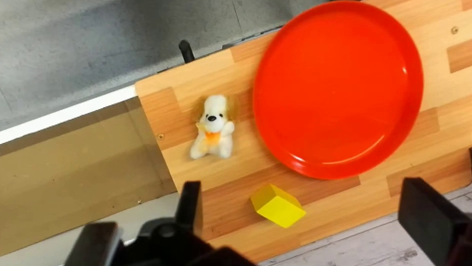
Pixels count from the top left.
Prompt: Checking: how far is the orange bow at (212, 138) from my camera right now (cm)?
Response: around 36.8 cm

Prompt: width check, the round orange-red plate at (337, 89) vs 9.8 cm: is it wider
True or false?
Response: true

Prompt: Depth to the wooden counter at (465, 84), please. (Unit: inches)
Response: around 15.6 in

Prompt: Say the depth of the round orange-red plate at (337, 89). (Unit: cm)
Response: around 38.8 cm

